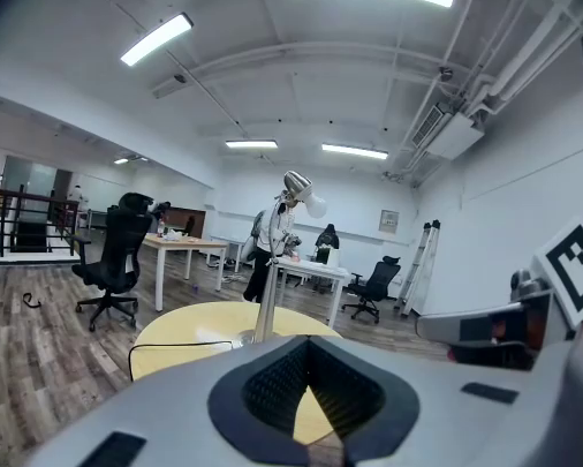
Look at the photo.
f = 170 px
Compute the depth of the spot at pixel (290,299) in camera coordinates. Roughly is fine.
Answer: 291cm
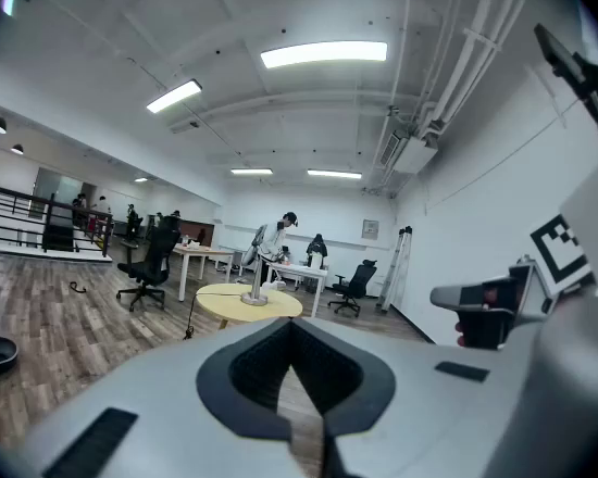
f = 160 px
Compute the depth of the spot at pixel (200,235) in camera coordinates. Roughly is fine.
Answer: 525cm
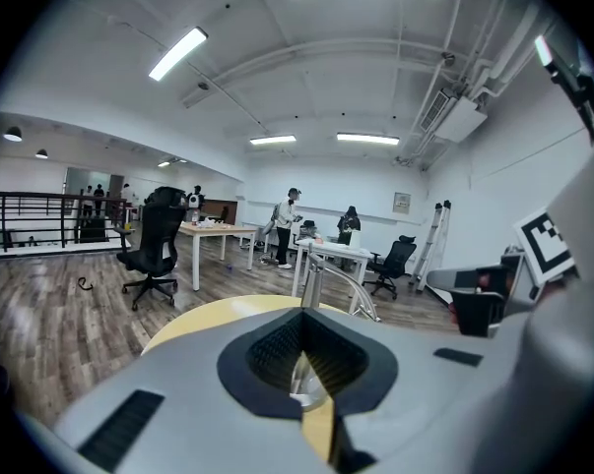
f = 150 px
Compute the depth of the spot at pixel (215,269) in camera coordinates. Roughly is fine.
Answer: 233cm
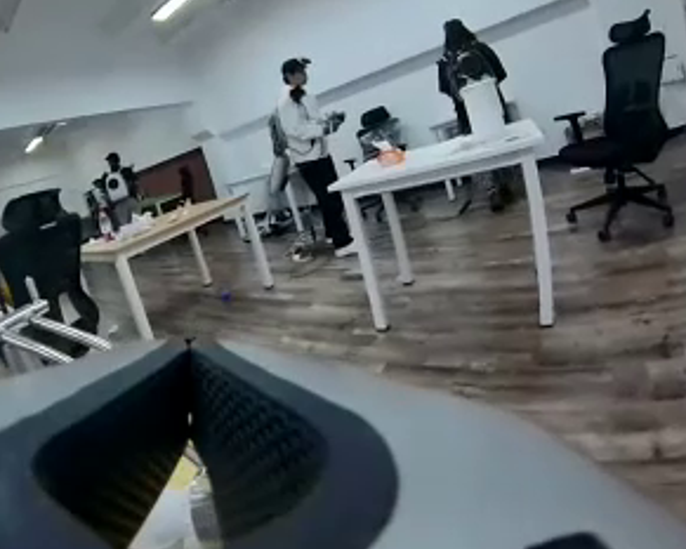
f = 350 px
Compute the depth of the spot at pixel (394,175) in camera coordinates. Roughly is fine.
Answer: 153cm
